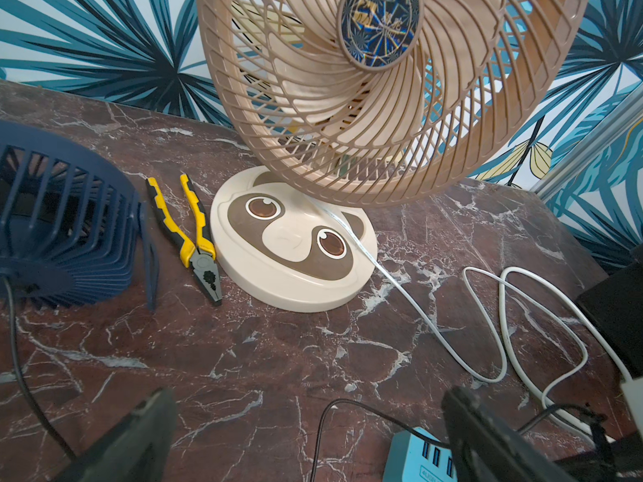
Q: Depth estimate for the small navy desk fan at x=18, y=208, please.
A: 15 cm.
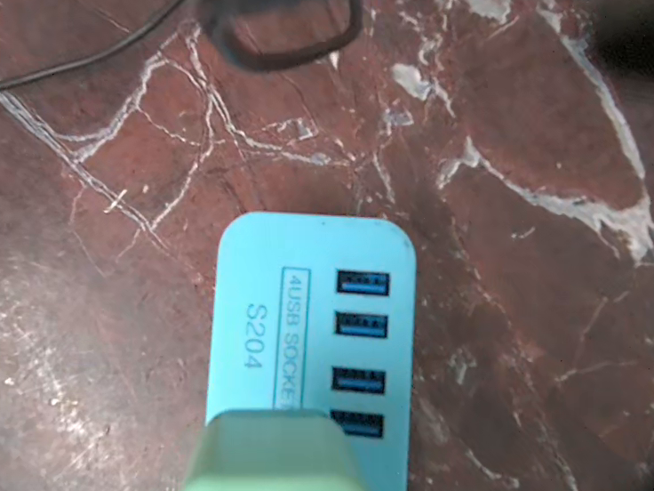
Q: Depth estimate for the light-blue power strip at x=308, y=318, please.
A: 15 cm.
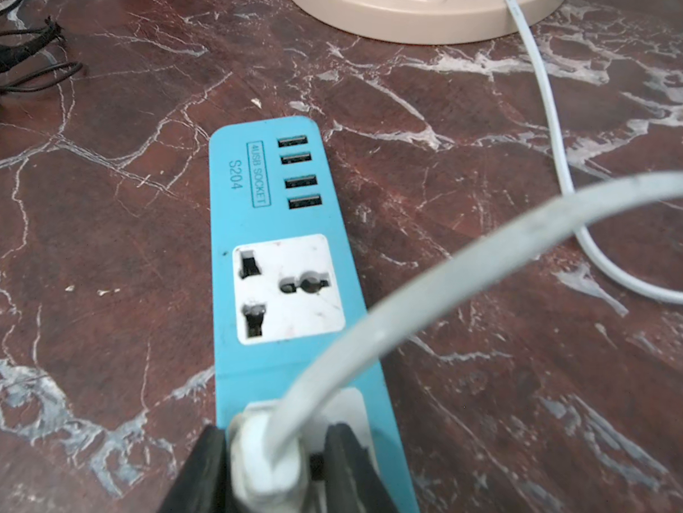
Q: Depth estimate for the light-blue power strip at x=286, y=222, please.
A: 14 cm.
